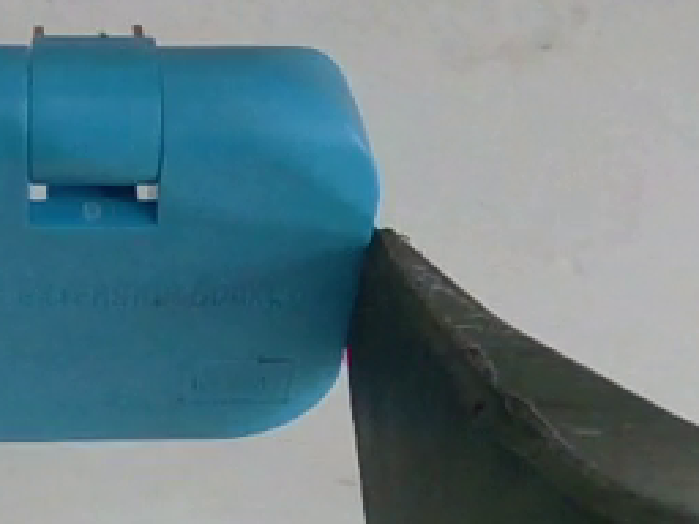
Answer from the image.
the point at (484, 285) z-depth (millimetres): 288
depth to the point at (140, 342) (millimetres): 142
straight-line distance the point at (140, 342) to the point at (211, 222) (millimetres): 20
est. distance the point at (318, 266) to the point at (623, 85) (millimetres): 154
